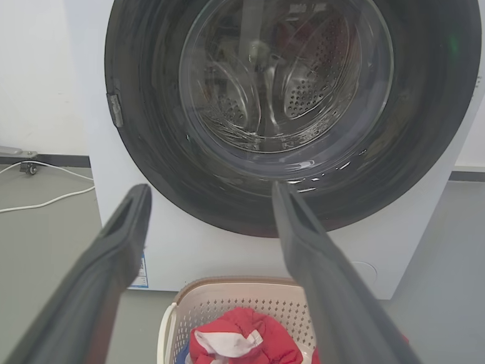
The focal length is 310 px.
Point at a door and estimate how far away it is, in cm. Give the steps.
Position in the image: (440, 79)
Opposite edges: (106, 96), (471, 96)
Size in the image = 471 - 106 = 365 px
True size ≈ 48.9 cm
Depth = focal length · true size / size in the image = 310 · 48.9 / 365 = 41.5 cm
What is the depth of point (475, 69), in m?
0.374
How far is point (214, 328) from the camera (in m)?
0.491
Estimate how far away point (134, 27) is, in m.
0.382
